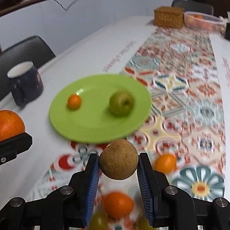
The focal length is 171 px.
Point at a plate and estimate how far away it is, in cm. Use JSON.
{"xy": [88, 127], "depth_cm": 32.7}
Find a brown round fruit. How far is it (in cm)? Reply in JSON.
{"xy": [119, 163], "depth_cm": 10.5}
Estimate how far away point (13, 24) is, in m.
0.80
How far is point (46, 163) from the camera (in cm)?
27.6
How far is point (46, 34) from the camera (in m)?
1.06
